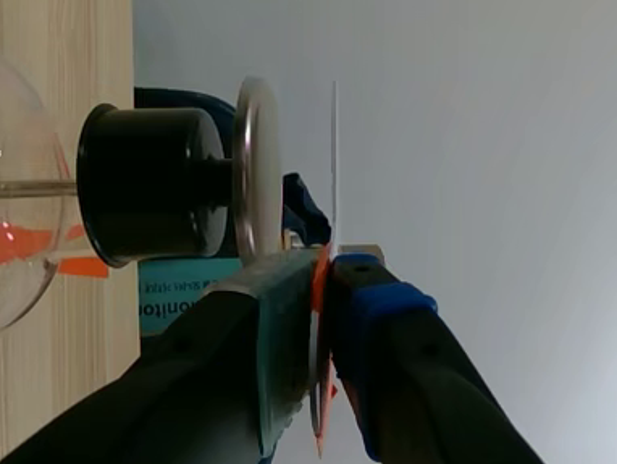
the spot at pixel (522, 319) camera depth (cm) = 120.8
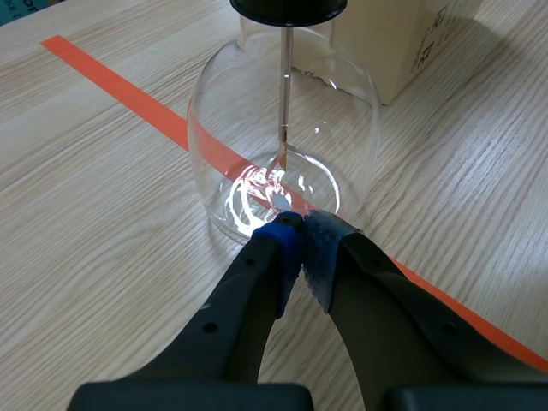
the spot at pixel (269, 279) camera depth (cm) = 9.0
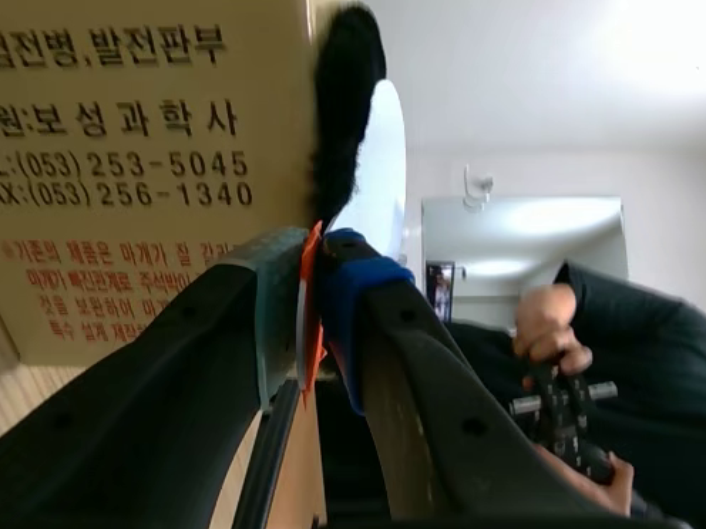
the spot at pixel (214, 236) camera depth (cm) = 13.9
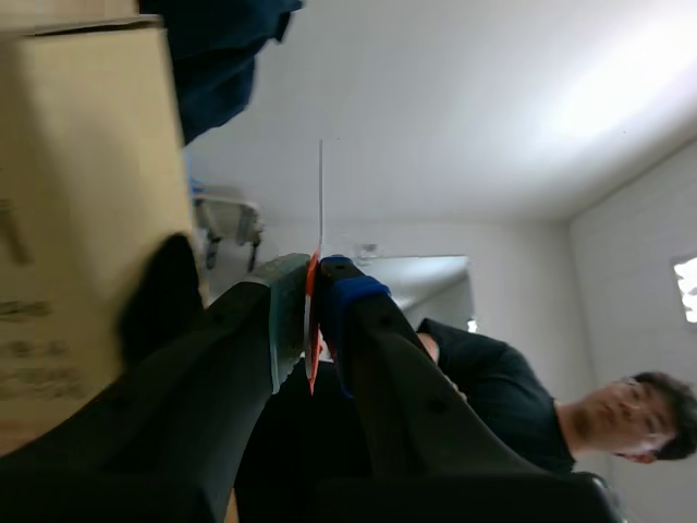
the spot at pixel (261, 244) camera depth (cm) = 252.2
